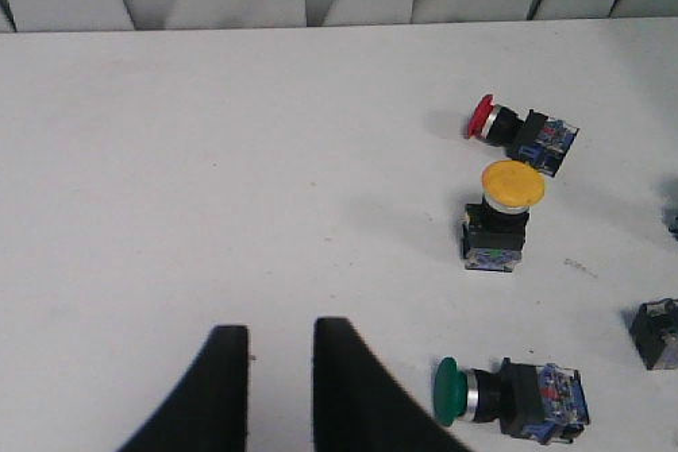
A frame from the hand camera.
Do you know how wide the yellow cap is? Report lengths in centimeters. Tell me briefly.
3.7 cm wide.
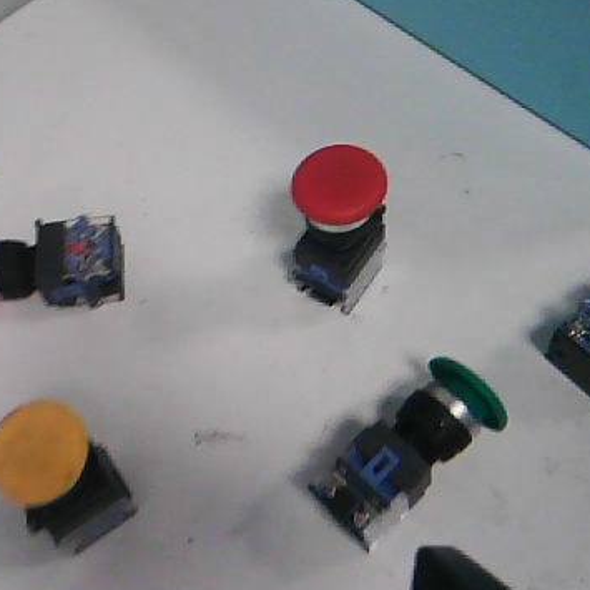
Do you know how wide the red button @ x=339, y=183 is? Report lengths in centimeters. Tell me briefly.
3.7 cm wide.
